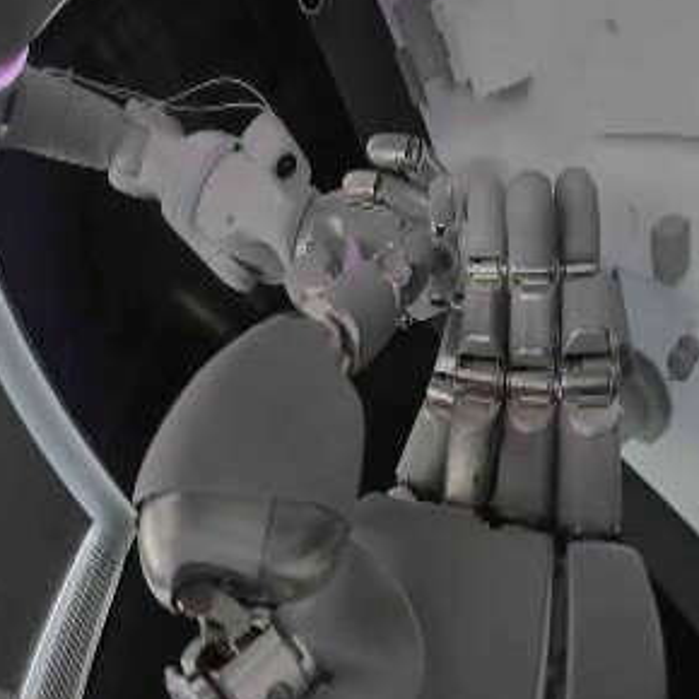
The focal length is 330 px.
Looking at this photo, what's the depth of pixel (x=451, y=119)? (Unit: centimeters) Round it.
25 cm
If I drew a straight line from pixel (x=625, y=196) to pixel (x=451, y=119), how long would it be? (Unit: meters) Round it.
0.18 m
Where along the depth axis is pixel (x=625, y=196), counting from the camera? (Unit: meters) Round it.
0.12 m
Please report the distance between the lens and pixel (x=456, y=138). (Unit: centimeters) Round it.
26 cm
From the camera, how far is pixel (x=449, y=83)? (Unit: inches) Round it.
9 in
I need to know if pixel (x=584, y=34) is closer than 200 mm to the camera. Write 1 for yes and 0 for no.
1
